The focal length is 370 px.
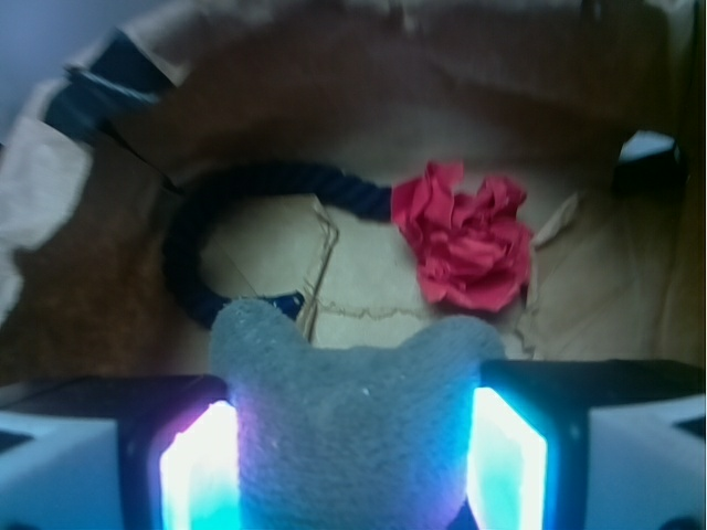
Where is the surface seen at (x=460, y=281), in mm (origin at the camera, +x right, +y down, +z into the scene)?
(53, 4, 155)

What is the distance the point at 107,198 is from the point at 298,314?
4.09 inches

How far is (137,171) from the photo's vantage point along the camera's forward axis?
6.77 inches

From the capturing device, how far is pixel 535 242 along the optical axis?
169 mm

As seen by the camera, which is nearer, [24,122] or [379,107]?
[24,122]

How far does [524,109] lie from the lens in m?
0.154

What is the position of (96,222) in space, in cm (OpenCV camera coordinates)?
(-10.9, -2.2, 16.1)

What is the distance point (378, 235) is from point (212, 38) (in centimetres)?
11.5

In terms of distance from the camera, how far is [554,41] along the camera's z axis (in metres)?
0.113

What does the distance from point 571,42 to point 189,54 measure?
127 millimetres

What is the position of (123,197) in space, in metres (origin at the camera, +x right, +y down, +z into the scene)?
(-0.102, -0.035, 0.170)

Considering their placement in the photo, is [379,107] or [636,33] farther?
[379,107]

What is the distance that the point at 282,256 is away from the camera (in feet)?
0.644

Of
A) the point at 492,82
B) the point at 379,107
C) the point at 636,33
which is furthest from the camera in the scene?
the point at 379,107

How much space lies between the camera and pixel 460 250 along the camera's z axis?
0.495 feet

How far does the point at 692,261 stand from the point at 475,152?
10.3 cm

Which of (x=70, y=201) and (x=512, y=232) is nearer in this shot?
(x=70, y=201)

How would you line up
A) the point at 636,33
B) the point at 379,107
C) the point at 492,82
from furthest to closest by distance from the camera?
the point at 379,107 > the point at 492,82 > the point at 636,33

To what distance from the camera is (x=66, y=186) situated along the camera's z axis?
0.106m

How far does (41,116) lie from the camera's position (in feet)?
0.350

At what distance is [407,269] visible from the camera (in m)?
0.185

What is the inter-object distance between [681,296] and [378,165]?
0.143 m

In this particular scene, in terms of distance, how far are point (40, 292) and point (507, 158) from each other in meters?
0.224
